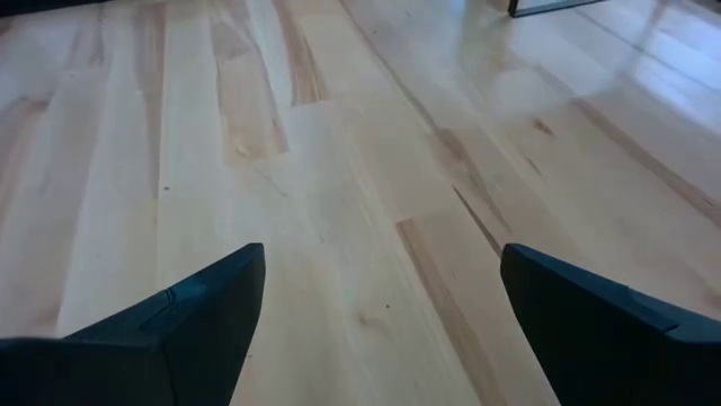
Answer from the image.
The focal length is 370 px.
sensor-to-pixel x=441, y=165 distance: 235mm
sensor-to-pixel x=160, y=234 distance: 210mm
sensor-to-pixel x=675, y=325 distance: 62mm
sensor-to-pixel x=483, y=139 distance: 249mm
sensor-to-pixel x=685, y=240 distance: 193mm
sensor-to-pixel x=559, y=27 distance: 343mm
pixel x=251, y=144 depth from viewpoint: 255mm
